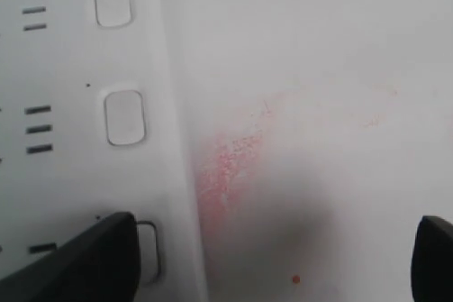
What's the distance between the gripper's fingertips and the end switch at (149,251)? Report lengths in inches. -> 1.3
